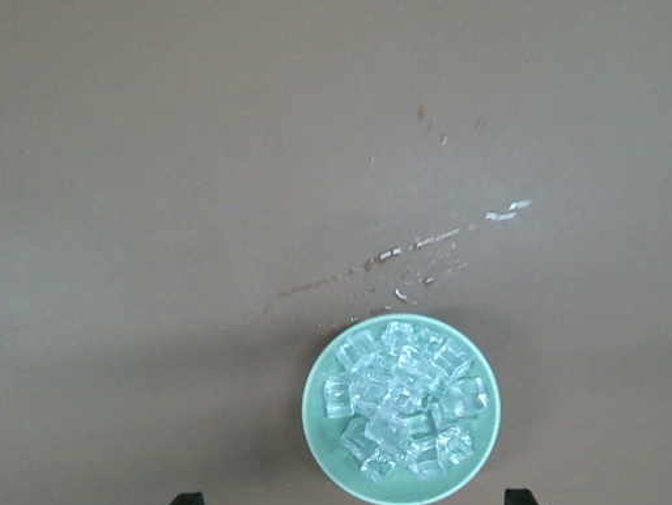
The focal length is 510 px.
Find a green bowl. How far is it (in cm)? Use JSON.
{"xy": [402, 489], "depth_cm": 35.9}
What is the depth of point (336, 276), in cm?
38.5
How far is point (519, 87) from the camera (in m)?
0.371
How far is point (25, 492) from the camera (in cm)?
40.2
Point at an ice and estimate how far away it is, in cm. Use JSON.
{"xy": [337, 386], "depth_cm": 35.2}
